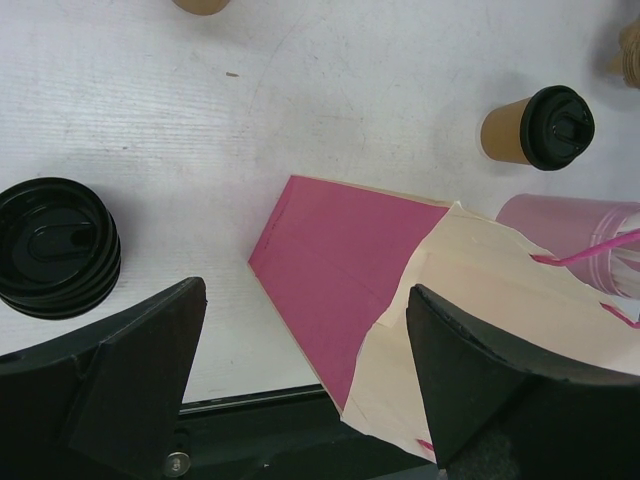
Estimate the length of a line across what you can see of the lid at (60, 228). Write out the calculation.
Physical size ≈ 10.6 cm
Endpoints: (60, 179), (60, 318)
Size in the image = 318 − 179 = 139 px
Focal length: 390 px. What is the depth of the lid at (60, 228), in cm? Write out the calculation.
Depth = focal length × physical size ÷ size in the image = 390 × 10.6 ÷ 139 = 29.7 cm
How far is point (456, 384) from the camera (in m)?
0.095
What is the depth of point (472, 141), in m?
0.496
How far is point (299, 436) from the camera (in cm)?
48.6
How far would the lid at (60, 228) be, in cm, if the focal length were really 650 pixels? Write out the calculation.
Depth = focal length × physical size ÷ size in the image = 650 × 10.6 ÷ 139 = 49.6 cm
